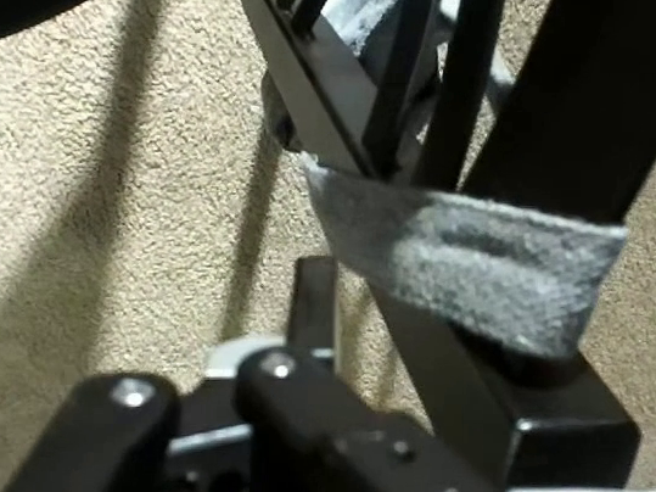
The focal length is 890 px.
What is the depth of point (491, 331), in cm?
16.0
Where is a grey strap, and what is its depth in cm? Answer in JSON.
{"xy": [493, 263], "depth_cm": 16.4}
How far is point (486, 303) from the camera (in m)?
0.162
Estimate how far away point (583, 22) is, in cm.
16.6
